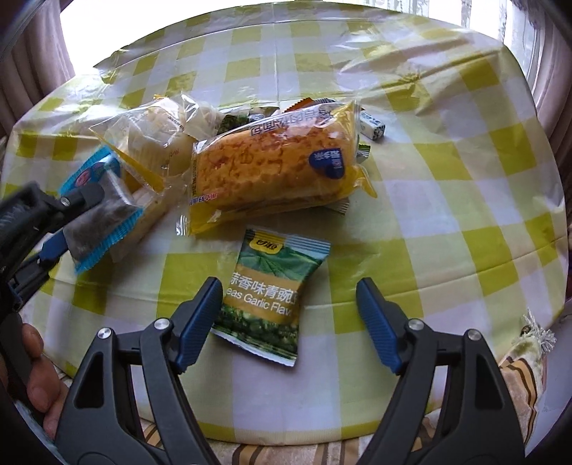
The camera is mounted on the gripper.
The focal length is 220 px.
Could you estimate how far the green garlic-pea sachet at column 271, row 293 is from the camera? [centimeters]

11.1

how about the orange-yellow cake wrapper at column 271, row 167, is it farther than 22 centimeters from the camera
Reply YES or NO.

NO

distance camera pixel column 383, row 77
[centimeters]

23.6

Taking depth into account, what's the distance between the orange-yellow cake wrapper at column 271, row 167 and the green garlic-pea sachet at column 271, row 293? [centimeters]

6.8

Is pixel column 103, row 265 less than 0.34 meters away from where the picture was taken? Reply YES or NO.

YES

